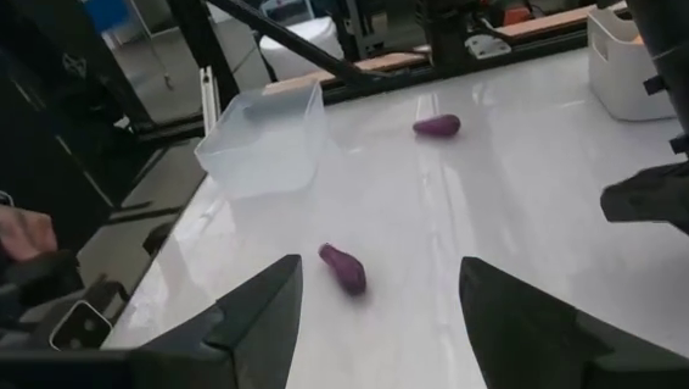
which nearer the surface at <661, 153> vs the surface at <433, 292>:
The surface at <433, 292>.
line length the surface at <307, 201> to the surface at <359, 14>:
2556 millimeters.
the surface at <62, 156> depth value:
2131 millimeters.
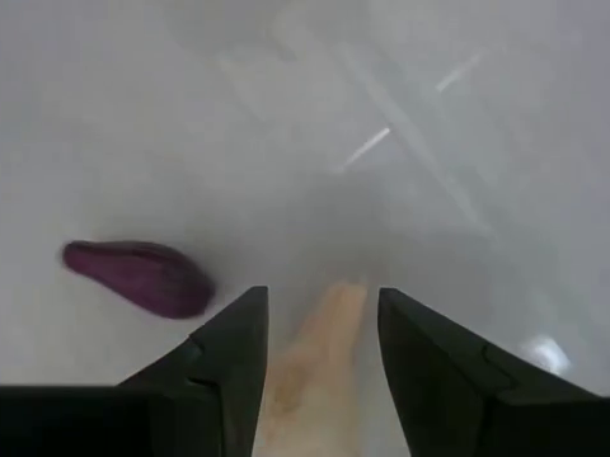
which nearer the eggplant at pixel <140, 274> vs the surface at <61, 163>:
The eggplant at pixel <140, 274>.
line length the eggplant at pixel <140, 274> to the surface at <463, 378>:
111 millimeters.
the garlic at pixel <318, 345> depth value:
156 millimeters.
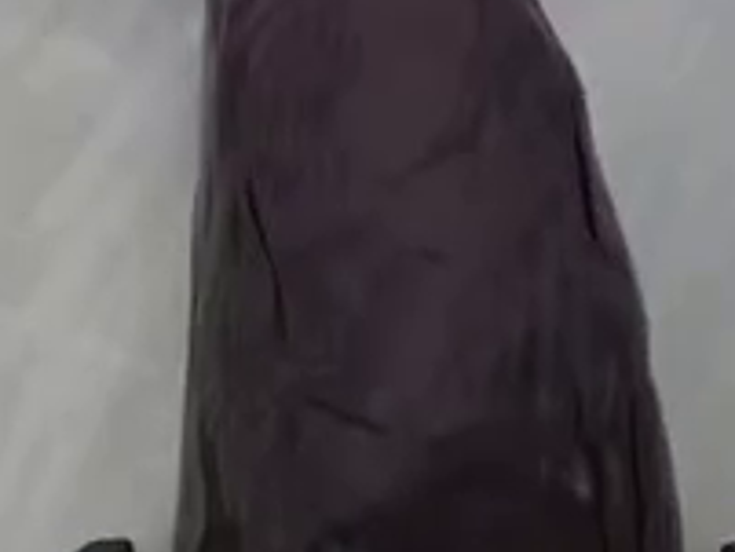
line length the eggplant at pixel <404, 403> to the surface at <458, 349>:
6 millimeters.
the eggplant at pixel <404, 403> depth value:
79 millimeters.
